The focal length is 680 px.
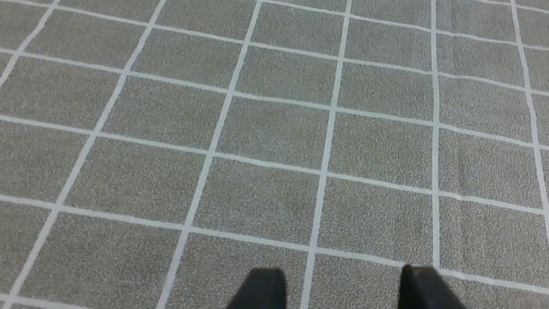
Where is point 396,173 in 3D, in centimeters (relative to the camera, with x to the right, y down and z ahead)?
(5.3, 0.8, 29.2)

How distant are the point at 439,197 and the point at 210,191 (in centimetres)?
9.6

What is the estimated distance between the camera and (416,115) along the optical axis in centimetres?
32.0

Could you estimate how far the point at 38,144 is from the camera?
28.5 centimetres

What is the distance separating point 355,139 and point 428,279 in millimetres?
201

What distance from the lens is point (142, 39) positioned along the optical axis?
34.0 cm

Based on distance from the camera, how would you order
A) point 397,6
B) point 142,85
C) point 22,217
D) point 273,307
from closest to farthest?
point 273,307
point 22,217
point 142,85
point 397,6

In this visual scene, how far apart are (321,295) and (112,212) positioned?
0.09 meters

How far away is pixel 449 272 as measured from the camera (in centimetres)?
25.8

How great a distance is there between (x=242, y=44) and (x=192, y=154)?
81mm

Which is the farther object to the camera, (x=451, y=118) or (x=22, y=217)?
(x=451, y=118)

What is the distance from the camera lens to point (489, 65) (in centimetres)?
35.2

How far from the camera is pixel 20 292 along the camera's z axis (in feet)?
0.78

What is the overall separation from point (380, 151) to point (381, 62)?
65 millimetres

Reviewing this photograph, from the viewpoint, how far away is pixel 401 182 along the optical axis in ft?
0.95

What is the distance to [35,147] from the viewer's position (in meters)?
0.28

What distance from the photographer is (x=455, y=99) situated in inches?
13.00

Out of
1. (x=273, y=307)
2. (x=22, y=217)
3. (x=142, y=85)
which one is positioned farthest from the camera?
(x=142, y=85)

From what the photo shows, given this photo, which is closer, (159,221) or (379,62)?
(159,221)

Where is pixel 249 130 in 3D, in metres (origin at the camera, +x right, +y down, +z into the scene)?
(-0.011, -0.011, 0.302)

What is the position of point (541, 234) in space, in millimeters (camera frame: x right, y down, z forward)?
(110, 33, 275)

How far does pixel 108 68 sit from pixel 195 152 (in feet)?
0.22

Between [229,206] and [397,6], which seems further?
[397,6]
